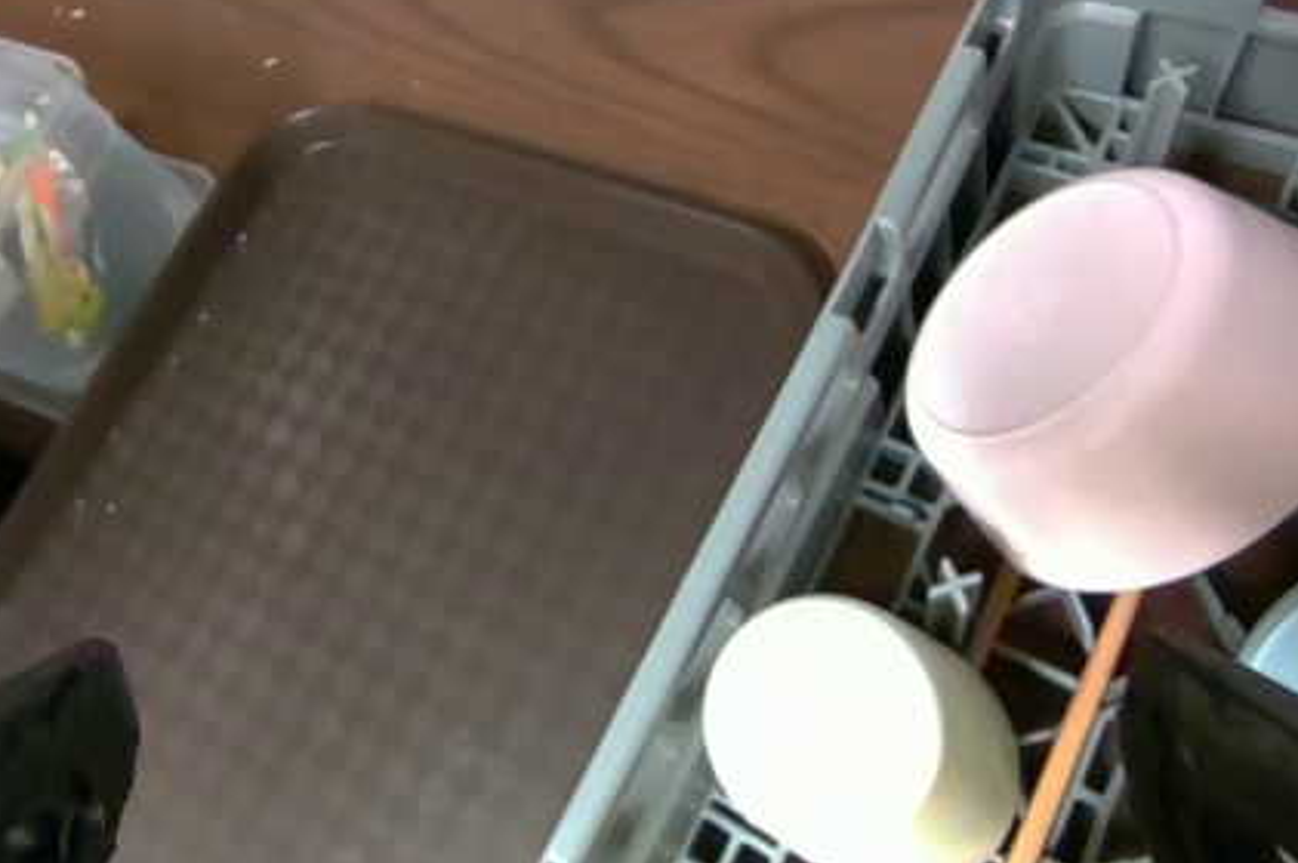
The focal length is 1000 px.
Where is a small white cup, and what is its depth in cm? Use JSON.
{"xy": [1142, 377], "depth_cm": 22.5}
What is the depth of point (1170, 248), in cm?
23.4
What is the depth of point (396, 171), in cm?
46.6
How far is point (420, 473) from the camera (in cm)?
40.1
